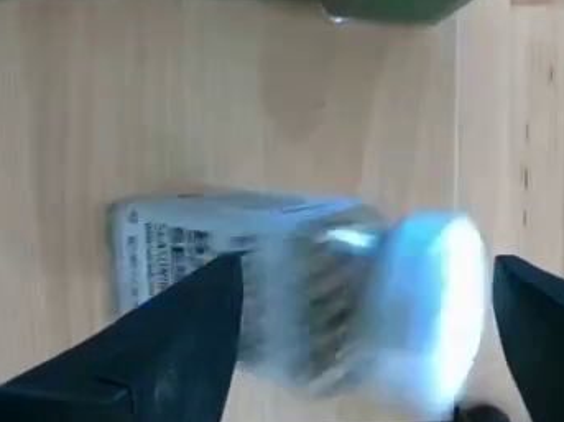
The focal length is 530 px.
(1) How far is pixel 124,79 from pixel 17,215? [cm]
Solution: Around 6.5 centimetres.
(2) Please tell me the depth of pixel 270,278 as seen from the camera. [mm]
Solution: Around 122 millimetres.
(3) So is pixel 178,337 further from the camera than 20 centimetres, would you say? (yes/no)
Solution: No.
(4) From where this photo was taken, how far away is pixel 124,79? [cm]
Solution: Around 19.2 centimetres.
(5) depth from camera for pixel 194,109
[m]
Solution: Around 0.194 metres.
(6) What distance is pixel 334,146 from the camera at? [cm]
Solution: Around 19.5 centimetres.
